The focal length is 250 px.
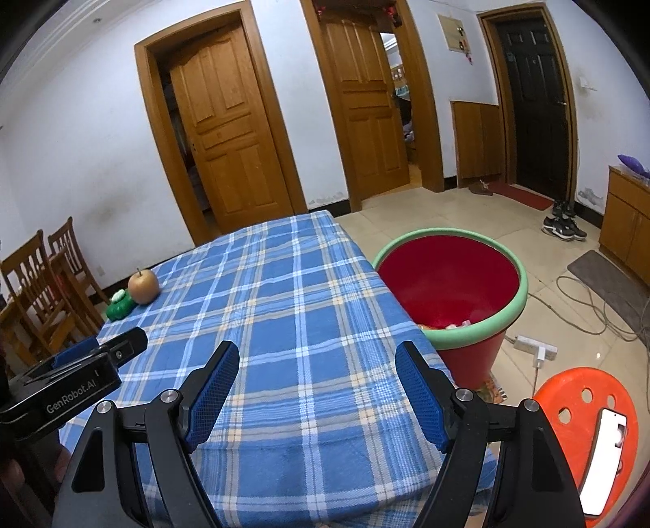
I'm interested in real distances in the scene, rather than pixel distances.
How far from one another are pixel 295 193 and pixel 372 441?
191.9cm

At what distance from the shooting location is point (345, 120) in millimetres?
1691

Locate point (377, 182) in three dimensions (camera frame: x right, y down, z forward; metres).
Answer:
(0.558, -0.920, 2.271)

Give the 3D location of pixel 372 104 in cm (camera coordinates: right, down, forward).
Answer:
(49.2, -161.0, 188.6)

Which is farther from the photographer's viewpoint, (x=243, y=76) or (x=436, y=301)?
(x=243, y=76)

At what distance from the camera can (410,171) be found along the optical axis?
273.8 centimetres

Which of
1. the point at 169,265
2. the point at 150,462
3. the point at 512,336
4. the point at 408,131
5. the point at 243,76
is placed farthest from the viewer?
the point at 408,131

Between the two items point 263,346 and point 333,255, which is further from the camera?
point 333,255

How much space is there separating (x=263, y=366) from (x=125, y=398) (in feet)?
0.662

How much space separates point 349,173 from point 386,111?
88.0 centimetres

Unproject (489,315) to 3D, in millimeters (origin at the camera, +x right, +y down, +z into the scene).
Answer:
(322, 72, 393)

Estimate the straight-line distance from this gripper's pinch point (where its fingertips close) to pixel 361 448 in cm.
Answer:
9.8

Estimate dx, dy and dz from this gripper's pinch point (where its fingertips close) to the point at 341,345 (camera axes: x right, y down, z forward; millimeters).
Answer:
(20, 30, 114)

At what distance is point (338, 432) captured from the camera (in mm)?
168

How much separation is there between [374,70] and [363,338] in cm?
255.6

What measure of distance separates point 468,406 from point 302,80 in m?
2.008

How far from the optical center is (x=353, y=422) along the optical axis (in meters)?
0.173

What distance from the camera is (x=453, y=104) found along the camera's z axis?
1632 mm

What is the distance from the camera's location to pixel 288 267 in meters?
0.396

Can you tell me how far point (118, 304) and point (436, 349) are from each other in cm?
55.9

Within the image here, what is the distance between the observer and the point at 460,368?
294mm

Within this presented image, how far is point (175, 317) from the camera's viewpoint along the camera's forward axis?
1.150 ft

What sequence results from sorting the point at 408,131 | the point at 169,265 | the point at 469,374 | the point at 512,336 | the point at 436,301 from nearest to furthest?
the point at 469,374 < the point at 436,301 < the point at 169,265 < the point at 512,336 < the point at 408,131

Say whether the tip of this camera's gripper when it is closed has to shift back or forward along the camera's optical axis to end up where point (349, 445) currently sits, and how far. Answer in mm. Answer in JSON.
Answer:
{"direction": "forward", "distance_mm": 27}

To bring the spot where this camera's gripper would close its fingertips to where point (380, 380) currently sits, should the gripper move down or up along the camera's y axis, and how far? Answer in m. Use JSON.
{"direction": "down", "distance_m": 0.052}

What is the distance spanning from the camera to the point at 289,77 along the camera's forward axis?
137.8 cm

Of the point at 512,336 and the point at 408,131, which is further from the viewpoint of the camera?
the point at 408,131
